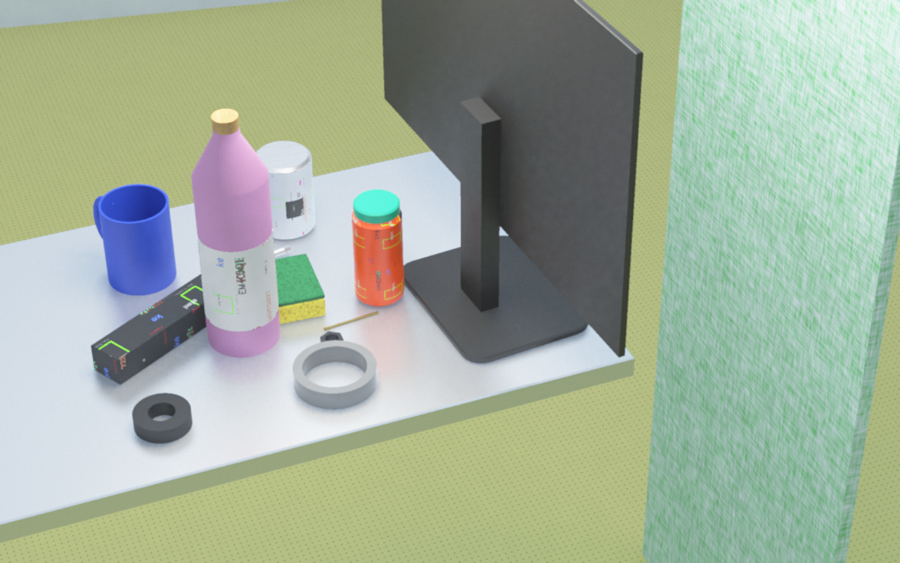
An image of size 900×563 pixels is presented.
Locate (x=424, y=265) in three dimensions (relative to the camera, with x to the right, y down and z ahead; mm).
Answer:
(-32, -20, 2435)

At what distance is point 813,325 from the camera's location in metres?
2.55

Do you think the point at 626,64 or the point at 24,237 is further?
the point at 24,237

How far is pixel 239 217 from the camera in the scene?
7.170ft

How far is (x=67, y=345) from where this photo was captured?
2.33m

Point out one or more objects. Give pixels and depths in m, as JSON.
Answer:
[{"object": "box", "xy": [151, 333], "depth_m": 2.280}, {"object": "can", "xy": [290, 188], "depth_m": 2.450}]

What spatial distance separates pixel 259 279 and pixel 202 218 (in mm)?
103

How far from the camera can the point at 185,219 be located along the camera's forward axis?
2.54 metres

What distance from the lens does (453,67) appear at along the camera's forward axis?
2293mm

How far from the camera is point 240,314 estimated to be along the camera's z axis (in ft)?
7.43

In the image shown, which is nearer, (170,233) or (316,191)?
(170,233)

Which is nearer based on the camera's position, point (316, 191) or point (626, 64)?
point (626, 64)

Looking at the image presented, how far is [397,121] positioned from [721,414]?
1779 mm

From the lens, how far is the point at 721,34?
102.91 inches

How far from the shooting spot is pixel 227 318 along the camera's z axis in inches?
89.39

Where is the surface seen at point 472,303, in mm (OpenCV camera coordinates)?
(28, 27, 2370)

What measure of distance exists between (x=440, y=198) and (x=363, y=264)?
266 millimetres

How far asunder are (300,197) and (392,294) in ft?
0.65
